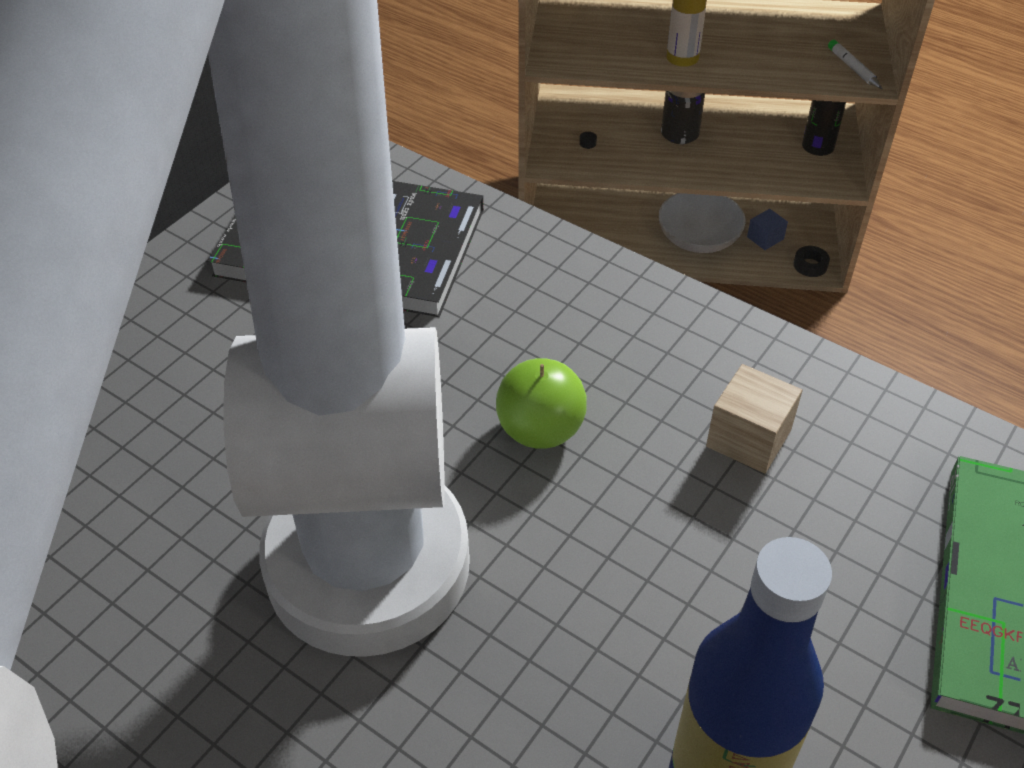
Estimate how far from the lens the bottle at (x=759, y=668) is. Give it in mm. Return JSON.
=> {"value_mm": 499}
Give me the range from the camera to the cube at (x=753, y=418). Give it in mm. Return JSON.
=> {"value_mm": 757}
How far into the scene is pixel (x=415, y=226), counting from the camera? Give it in mm. Return JSON.
=> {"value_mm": 925}
Pixel (x=426, y=210) vs pixel (x=724, y=753): is the first one farther from the camera? Return JSON.
=> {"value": true}
Given pixel (x=716, y=651) and pixel (x=237, y=279), return the one closer to the camera. Return JSON.
=> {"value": "pixel (x=716, y=651)"}
